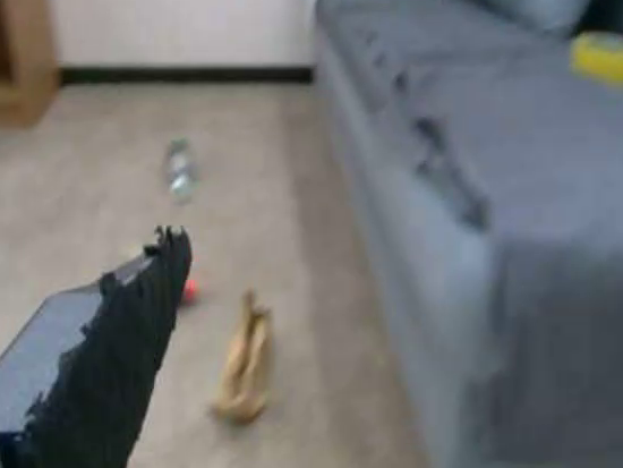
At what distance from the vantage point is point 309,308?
1002mm

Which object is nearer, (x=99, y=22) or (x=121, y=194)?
(x=121, y=194)

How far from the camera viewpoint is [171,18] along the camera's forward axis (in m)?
1.869

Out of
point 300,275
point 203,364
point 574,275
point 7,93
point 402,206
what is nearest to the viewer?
point 574,275

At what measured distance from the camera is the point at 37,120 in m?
1.650

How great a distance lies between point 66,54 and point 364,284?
1.295m

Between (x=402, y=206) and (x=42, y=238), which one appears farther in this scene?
(x=42, y=238)

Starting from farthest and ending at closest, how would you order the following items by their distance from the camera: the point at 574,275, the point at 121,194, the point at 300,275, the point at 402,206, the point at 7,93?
the point at 7,93
the point at 121,194
the point at 300,275
the point at 402,206
the point at 574,275

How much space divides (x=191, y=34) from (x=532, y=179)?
151.7 cm

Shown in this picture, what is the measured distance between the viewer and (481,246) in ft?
1.680

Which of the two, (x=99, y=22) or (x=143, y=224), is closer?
(x=143, y=224)

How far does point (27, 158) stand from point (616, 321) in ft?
4.541

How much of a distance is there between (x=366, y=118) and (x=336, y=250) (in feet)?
0.994

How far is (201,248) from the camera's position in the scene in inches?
45.11

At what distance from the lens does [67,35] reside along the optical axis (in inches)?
72.81

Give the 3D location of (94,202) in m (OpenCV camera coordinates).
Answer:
(-0.474, -0.051, 1.284)

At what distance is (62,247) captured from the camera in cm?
114.3

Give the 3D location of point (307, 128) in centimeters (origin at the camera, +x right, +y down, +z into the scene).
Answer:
(-0.6, -23.5, 167.1)

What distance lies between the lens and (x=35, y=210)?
1252mm

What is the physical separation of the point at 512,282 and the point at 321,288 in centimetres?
58.5

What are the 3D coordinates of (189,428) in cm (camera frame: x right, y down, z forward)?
(-16.8, 20.6, 79.2)

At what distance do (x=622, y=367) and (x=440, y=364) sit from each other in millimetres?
198

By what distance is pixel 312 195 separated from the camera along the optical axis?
4.404 feet
